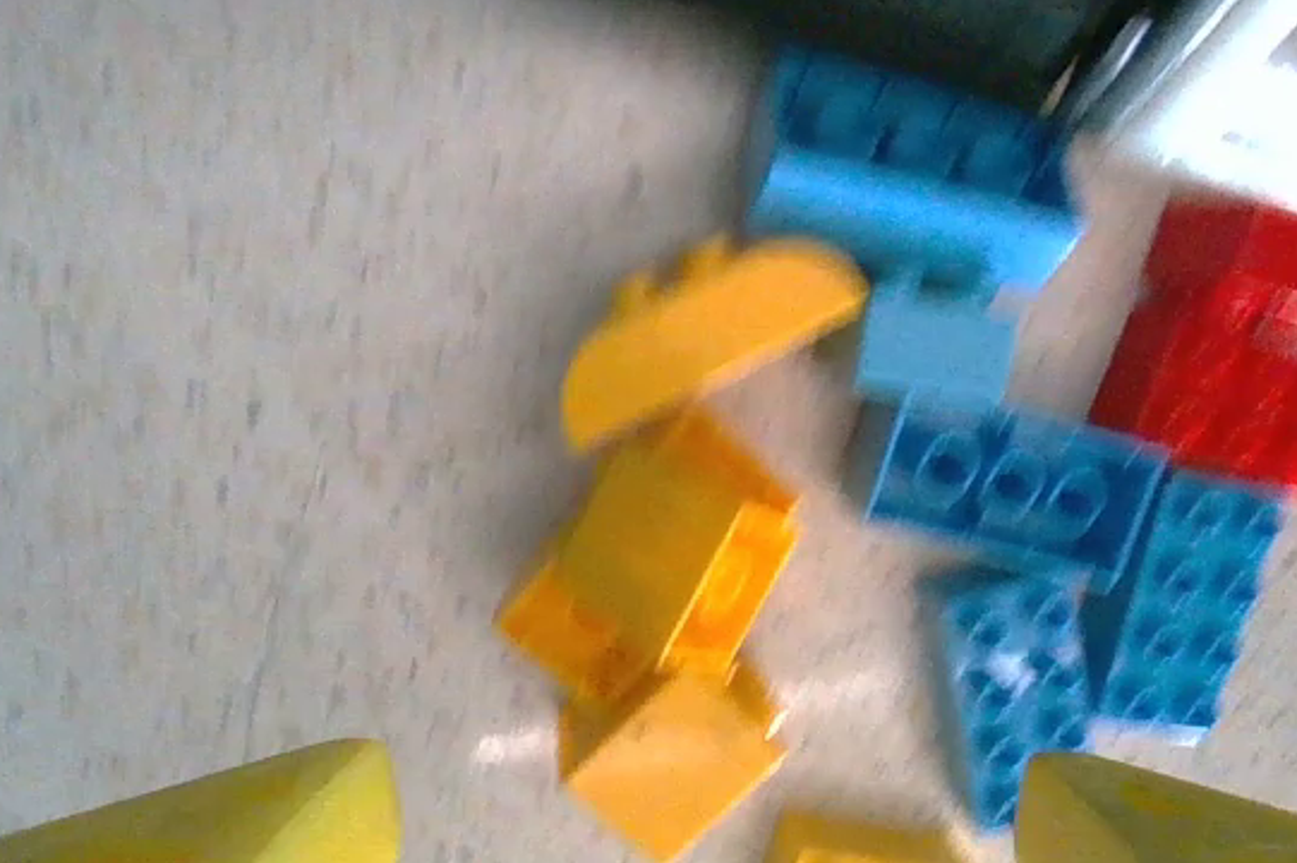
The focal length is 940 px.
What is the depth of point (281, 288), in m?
0.19
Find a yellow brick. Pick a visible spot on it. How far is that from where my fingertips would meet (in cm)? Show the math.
Where the fingertips would meet: at (705, 797), depth ≈ 9.3 cm
Yellow brick: at (662, 761), depth ≈ 19.6 cm
Forward = object depth - fingertip depth = 19.6 - 9.3 = 10.3 cm
Right of the fingertips ≈ -0.8 cm
Down from the fingertips ≈ 3.0 cm
Distance = sqrt(forward^2 + right^2 + down^2) = sqrt(10.3^2 + (-0.8)^2 + 3.0^2) = 10.8 cm
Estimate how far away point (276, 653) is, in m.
0.21
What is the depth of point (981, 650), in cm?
21.3
